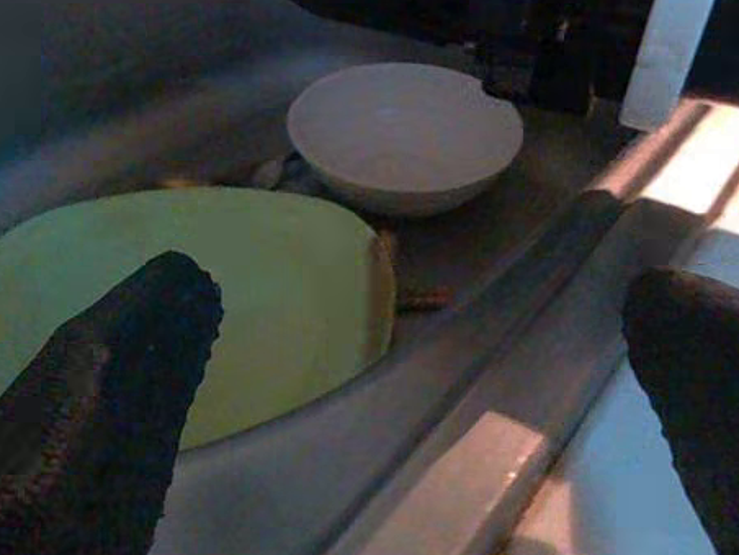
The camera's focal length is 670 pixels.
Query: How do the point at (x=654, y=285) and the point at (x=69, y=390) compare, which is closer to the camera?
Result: the point at (x=69, y=390)
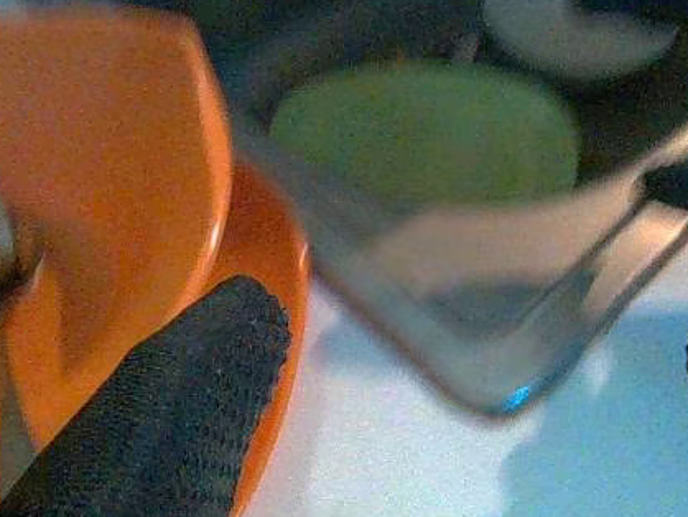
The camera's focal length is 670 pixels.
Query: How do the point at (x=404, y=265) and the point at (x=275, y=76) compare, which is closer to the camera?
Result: the point at (x=404, y=265)
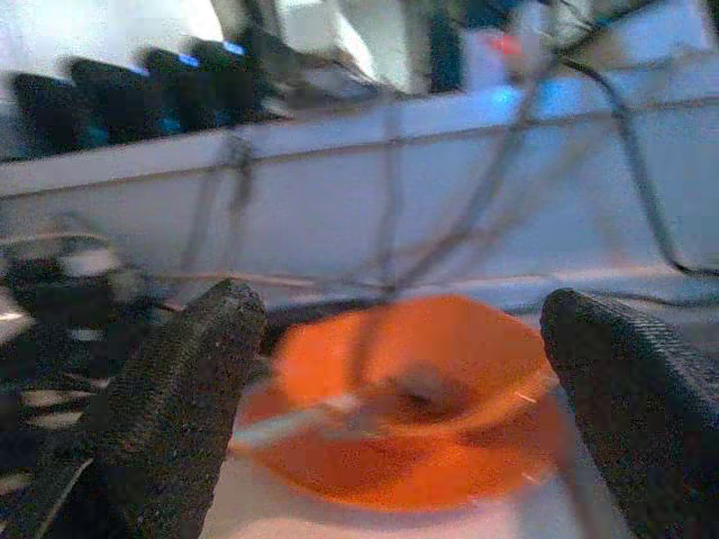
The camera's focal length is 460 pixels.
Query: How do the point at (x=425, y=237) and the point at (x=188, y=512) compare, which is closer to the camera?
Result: the point at (x=188, y=512)
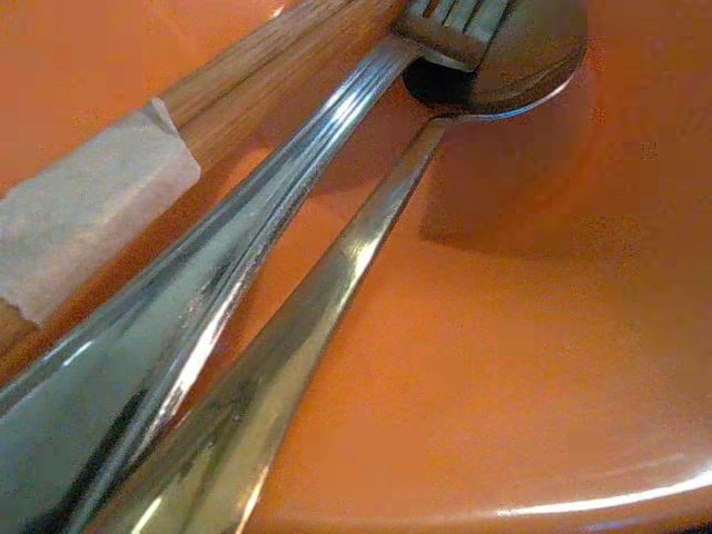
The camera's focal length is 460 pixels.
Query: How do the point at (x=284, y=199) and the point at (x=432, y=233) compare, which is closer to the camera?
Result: the point at (x=284, y=199)
